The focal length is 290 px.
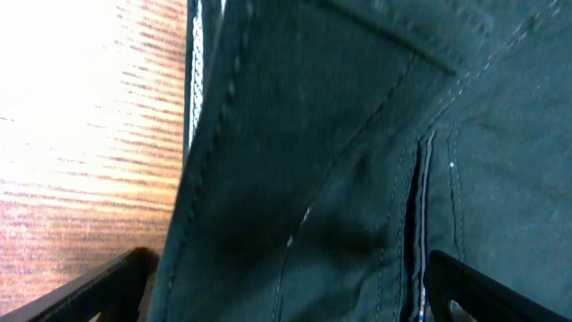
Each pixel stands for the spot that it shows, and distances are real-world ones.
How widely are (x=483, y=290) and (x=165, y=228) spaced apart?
0.306ft

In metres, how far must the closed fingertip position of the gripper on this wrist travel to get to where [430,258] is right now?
0.047

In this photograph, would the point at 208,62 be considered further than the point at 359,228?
No

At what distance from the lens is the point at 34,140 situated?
3.17 inches

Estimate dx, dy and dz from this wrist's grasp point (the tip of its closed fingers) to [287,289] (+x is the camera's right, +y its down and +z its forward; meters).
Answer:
(0.001, 0.017, 0.020)

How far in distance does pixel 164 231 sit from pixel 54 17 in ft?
0.226

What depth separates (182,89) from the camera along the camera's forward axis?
9.0 centimetres

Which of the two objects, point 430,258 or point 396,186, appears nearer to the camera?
point 430,258

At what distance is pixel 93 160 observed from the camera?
8.7 centimetres

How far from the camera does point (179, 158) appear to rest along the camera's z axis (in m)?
0.095

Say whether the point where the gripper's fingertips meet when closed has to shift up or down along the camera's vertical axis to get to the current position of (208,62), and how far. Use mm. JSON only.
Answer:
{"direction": "up", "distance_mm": 64}

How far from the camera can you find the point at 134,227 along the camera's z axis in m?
0.095

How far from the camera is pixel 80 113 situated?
8.3cm

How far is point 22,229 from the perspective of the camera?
0.085 m

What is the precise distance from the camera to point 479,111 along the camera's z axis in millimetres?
130

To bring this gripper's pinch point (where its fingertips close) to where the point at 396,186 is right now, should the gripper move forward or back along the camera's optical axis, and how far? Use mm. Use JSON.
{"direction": "forward", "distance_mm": 27}

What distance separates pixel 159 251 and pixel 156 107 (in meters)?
0.049

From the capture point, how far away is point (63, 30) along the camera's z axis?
0.077 meters

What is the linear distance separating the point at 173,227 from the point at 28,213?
0.041m

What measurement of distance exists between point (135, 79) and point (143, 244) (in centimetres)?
5.4

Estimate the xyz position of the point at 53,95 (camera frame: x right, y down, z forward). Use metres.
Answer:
(-0.065, -0.018, 0.080)

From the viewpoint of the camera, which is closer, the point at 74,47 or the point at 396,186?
the point at 74,47

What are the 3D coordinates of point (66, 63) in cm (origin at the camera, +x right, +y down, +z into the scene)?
(-6.1, -2.7, 7.9)

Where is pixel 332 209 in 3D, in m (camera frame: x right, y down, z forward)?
(0.018, 0.019, 0.116)
